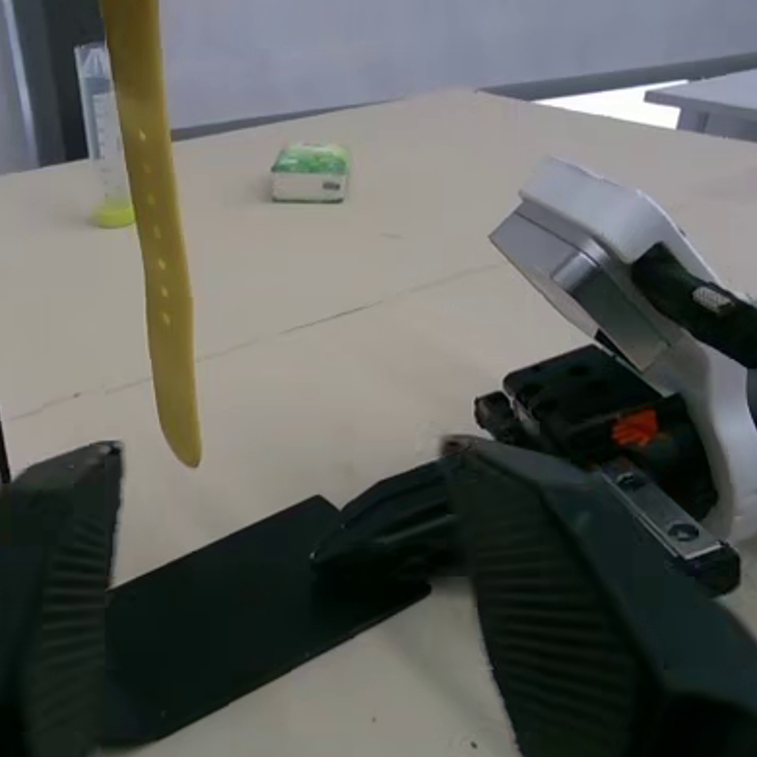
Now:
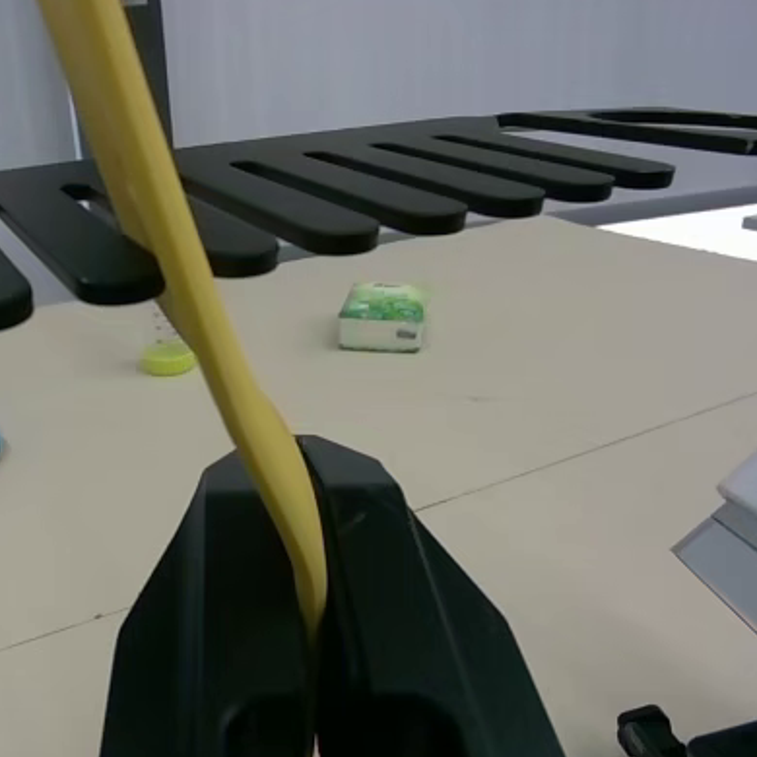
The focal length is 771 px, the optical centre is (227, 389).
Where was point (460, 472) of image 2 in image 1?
[373, 289]
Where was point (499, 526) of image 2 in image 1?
[401, 325]
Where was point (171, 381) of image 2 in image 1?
[119, 231]
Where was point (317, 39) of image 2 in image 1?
out of view
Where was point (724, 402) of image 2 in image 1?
hidden
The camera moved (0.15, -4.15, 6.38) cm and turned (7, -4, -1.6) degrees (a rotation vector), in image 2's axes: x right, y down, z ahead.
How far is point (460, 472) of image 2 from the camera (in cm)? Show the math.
Match in image 1: (373, 289)
Lens distortion: small
Without the rotation = (373, 289) rotated by (-7, 4, 1.6) degrees = (430, 388)
Shift in y = 388 − 472 = -84 px
Pixels from centre = 388 − 389 = -1 px
Depth = (focal length × move down − pixels from centre × move ahead) / shift = (771 × (-4.15) − (-1) × 6.38) / (-84) = (-3199.65 − (-6.38)) / (-84) = -3193.27 / (-84) = 38.0 cm
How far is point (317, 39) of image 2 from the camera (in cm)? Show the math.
Match in image 1: out of view, so can't triangulate
Estimated depth ≈ 80.5 cm
